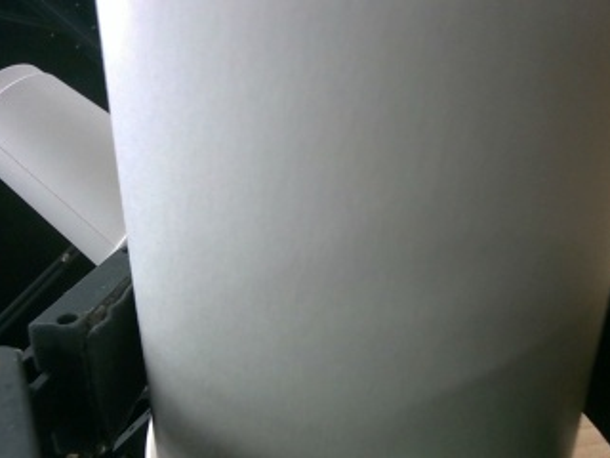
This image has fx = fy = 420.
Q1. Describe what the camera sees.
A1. A smooth, pale grey surface fills most of the view, very close to the camera. To its left are a white rounded object and some dark mechanical-looking parts against a dark background. A bit of light wood-coloured surface shows at the bottom right corner.

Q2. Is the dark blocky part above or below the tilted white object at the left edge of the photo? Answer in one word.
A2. Below

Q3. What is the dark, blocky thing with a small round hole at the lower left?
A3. It looks like a dark mechanical part, probably a piece of the gripper.

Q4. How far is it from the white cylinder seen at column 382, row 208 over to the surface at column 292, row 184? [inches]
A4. about 0.4 in

